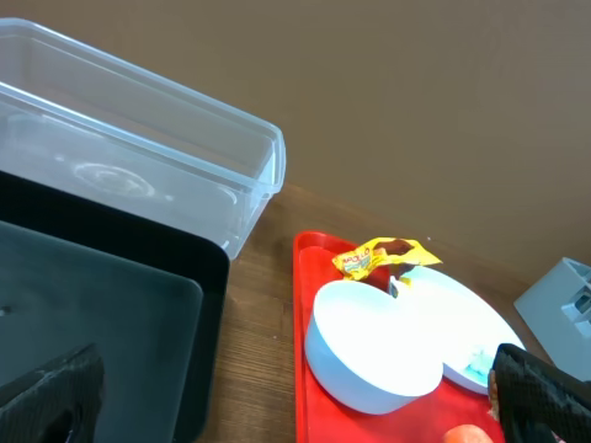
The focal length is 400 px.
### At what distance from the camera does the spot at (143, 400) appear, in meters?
0.245

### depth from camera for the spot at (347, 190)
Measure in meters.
0.641

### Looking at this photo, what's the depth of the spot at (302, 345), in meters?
0.338

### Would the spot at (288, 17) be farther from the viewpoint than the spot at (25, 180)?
Yep

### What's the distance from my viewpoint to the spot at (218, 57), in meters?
0.538

